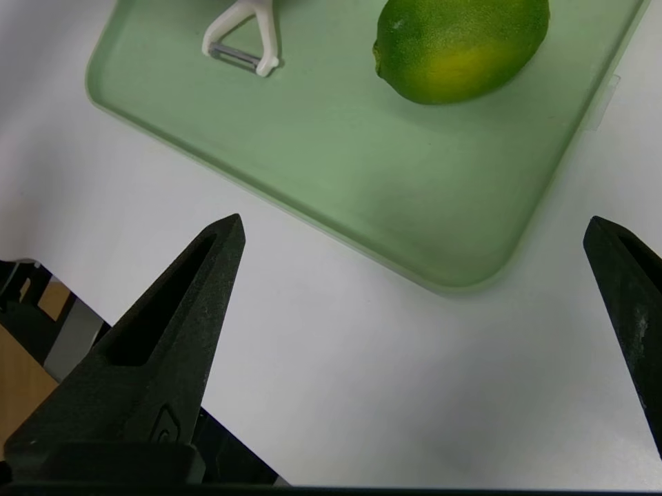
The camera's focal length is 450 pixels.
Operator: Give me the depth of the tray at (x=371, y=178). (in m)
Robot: Approximately 0.268 m
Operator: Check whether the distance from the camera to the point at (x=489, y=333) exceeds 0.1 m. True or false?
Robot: True
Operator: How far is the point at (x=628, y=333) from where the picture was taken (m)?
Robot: Approximately 0.087 m
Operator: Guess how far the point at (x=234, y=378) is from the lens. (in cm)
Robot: Approximately 29.5 cm
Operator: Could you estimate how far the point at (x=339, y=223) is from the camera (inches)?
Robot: Approximately 10.8 in
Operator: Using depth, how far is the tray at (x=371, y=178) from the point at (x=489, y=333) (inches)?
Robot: Approximately 4.4 in
